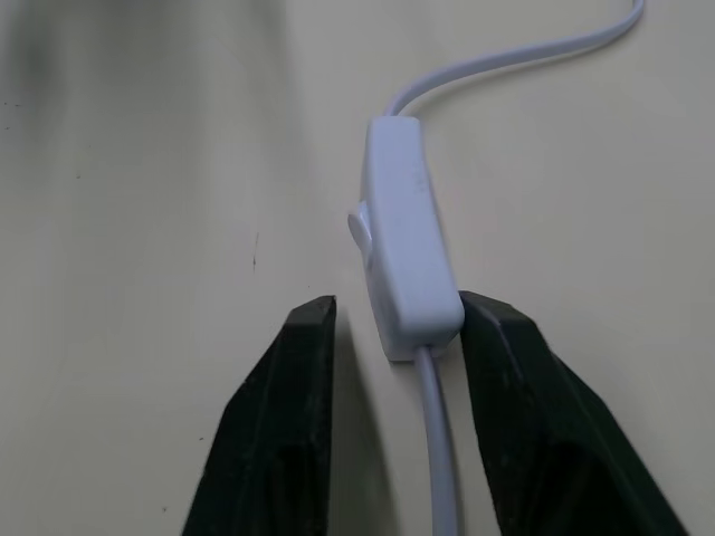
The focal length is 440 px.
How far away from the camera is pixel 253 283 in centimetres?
11.9

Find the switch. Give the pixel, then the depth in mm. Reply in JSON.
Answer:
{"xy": [404, 238], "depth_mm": 95}

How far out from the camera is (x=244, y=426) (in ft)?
0.21

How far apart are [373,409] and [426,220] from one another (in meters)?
0.04

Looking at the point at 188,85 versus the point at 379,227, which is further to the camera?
the point at 188,85

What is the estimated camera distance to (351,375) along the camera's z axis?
0.345 feet

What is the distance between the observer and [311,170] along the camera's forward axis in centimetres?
13.7

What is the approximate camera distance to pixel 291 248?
0.12 m

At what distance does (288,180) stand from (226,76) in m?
0.05

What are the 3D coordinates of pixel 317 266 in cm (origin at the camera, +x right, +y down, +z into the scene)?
(-0.9, 0.0, 12.1)

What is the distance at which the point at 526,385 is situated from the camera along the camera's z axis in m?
0.07

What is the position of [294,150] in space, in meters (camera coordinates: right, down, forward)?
(-0.018, -0.038, 0.141)

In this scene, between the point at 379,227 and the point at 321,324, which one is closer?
the point at 321,324

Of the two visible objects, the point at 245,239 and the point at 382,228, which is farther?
the point at 245,239

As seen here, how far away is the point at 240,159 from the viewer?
5.50 inches

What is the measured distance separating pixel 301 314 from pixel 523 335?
3.8 centimetres

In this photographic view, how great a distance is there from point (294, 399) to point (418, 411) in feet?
0.15

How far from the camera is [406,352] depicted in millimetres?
95
